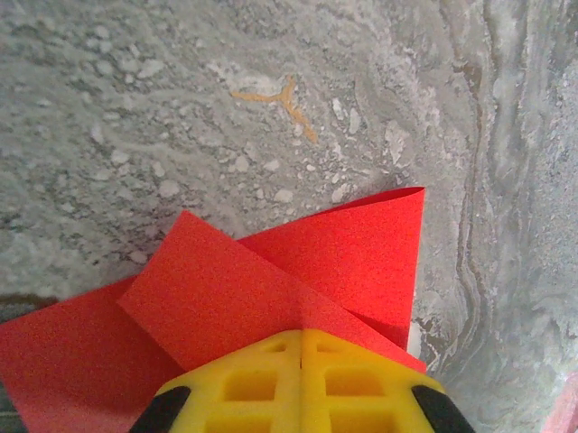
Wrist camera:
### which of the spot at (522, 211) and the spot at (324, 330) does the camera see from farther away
the spot at (522, 211)

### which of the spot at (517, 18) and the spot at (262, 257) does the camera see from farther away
the spot at (517, 18)

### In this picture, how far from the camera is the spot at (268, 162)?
It's 2.8 inches away.

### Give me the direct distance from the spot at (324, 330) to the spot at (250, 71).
I get 2.5 inches.

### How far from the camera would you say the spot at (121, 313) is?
The spot at (121, 313) sits about 2.5 inches away.

